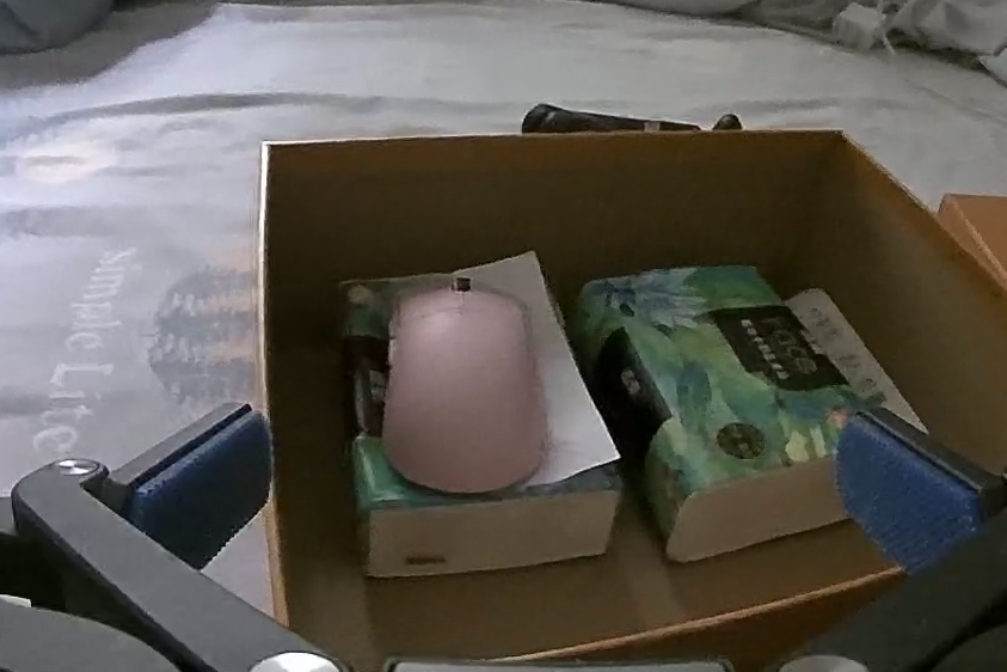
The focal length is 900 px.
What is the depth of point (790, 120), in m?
0.749
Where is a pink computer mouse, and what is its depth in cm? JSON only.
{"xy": [461, 393], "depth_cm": 30.6}
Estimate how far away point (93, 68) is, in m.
0.727
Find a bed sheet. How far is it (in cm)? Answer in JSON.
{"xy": [10, 248], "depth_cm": 46.0}
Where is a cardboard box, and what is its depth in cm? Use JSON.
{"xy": [792, 205], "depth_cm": 44.0}
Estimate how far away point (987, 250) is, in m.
0.474
